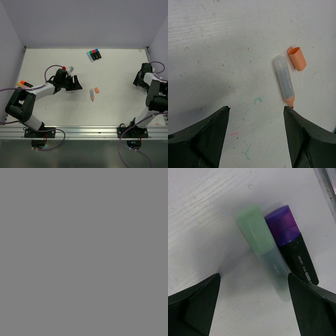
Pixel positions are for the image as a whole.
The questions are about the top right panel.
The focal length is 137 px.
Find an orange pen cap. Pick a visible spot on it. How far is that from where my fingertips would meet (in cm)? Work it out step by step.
Where the fingertips would meet: at (258, 107), depth ≈ 14.8 cm
Orange pen cap: at (297, 58), depth ≈ 23.8 cm
Ahead = object depth - fingertip depth = 23.8 - 14.8 = 9.0 cm
Right of the fingertips ≈ 6.4 cm
Down from the fingertips ≈ -7.0 cm
Straight-line distance = √(ahead² + right² + down²) = √(9.0² + 6.4² + (-7.0)²) = 13.1 cm
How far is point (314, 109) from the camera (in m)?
0.33
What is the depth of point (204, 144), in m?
0.08
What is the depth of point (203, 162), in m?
0.08
